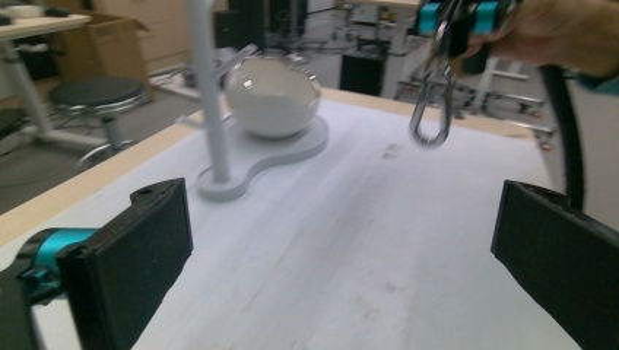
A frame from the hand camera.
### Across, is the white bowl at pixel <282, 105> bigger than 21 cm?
No.

